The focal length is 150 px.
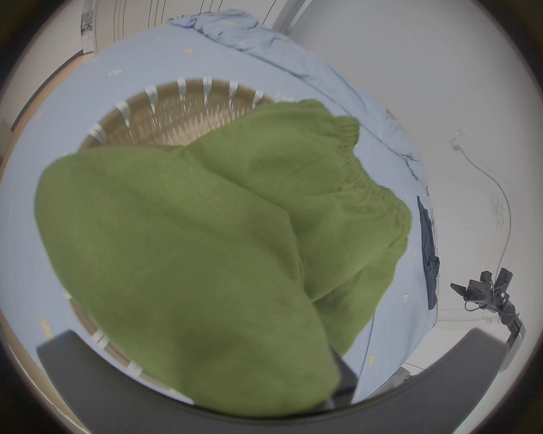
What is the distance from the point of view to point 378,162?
41.3 centimetres

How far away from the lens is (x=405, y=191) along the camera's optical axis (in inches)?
19.53

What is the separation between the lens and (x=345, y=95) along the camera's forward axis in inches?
16.39

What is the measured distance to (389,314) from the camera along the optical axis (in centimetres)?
26.9

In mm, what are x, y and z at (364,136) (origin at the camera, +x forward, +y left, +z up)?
(428, -335, 288)

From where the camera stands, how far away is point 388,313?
26.7 centimetres

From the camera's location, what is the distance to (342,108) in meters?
0.419

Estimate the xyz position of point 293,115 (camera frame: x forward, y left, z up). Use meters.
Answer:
(0.120, -0.021, 0.095)

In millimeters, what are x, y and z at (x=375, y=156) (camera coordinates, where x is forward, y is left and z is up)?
(417, -359, 209)

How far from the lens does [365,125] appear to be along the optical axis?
46.2 centimetres

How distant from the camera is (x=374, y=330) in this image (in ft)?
0.765

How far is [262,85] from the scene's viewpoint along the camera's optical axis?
27.1cm
